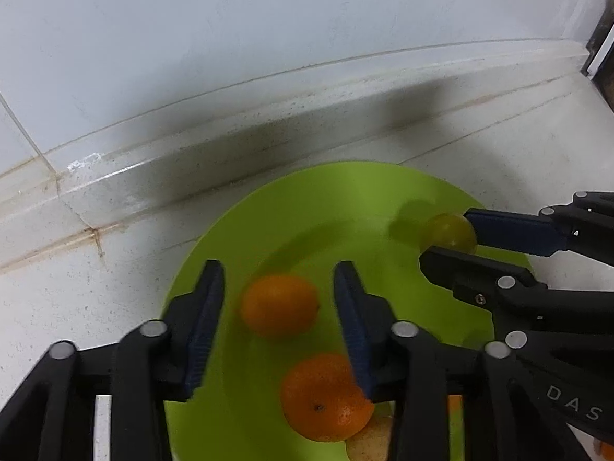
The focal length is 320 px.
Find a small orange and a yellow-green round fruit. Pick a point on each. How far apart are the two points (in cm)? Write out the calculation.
Small orange: pixel (279, 305), depth ≈ 13.6 cm
Yellow-green round fruit: pixel (448, 230), depth ≈ 13.0 cm
Difference in the image plane ≈ 8.3 cm
Depth difference = 13.6 - 13.0 = 0.6 cm
Straight-line distance = √(difference in the image plane² + depth difference²) = √(8.3² + 0.6²) = 8.3 cm
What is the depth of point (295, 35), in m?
0.15
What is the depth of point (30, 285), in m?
0.16
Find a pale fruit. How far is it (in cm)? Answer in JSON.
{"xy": [368, 441], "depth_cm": 10.1}
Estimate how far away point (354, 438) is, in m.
0.11
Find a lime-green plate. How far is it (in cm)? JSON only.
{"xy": [324, 199], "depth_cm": 17.9}
